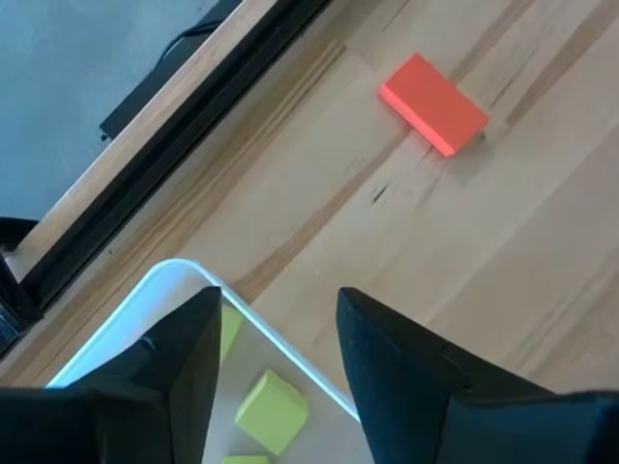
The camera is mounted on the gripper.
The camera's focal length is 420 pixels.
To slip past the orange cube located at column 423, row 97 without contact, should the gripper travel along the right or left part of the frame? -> left
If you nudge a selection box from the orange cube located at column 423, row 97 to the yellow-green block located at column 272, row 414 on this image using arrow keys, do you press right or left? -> left
